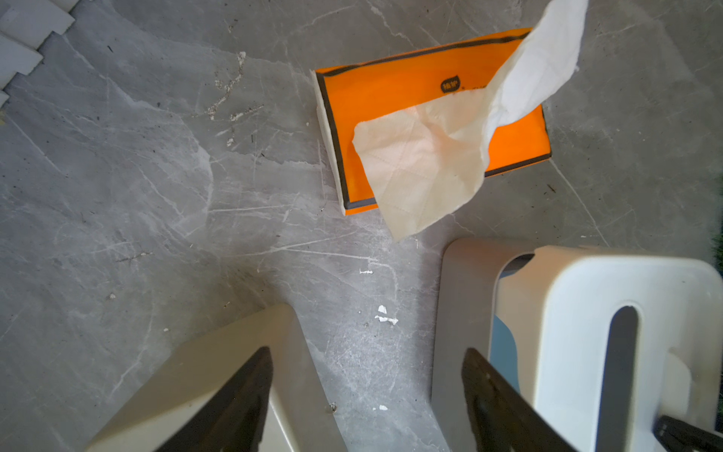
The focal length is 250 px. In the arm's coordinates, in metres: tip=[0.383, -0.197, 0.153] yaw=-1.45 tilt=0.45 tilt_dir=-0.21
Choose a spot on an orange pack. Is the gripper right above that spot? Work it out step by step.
Orange pack: pixel (362, 91)
Where the gripper would land: (339, 269)
Offset right in the image ≈ 0.009 m
Offset up in the image ≈ 0.120 m
Image right, in the arm's axes = (cos(yaw), sin(yaw)) = (cos(-1.45), sin(-1.45)) = (0.121, -0.993)
Image up, in the arm's axes = (-sin(yaw), cos(yaw)) = (0.993, 0.121)
Move = offset right · image right + offset up · image up = 0.009 · (0.121, -0.993) + 0.120 · (0.993, 0.121) = (0.120, 0.006) m
Target = tip + move = (0.383, -0.197) + (0.120, 0.006) = (0.503, -0.191) m
Length of the move = √(0.120² + 0.006²) = 0.120 m
Lined up (within 0.02 m)? 0.120 ≥ 0.02, so no
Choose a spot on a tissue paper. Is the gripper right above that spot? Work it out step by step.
Tissue paper: pixel (420, 148)
Where the gripper would land: (339, 269)
Offset right in the image ≈ 0.037 m
Offset up in the image ≈ 0.084 m
Image right, in the arm's axes = (cos(yaw), sin(yaw)) = (cos(-1.45), sin(-1.45)) = (0.121, -0.993)
Image up, in the arm's axes = (-sin(yaw), cos(yaw)) = (0.993, 0.121)
Move = offset right · image right + offset up · image up = 0.037 · (0.121, -0.993) + 0.084 · (0.993, 0.121) = (0.088, -0.027) m
Target = tip + move = (0.383, -0.197) + (0.088, -0.027) = (0.471, -0.224) m
Length of the move = √(0.088² + (-0.027)²) = 0.092 m
Lined up (within 0.02 m)? 0.092 ≥ 0.02, so no
